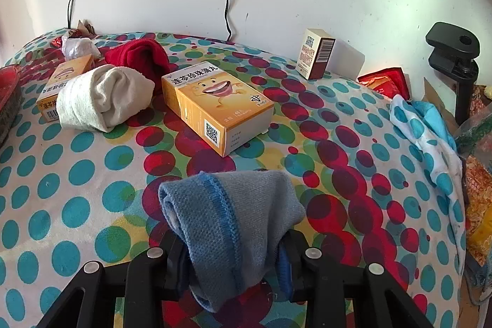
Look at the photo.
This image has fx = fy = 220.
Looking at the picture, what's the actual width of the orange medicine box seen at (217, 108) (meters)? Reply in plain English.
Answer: About 0.058 m, judging by the image.
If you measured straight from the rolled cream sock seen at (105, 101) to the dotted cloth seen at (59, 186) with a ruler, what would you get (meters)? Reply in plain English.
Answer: Estimated: 0.075 m.
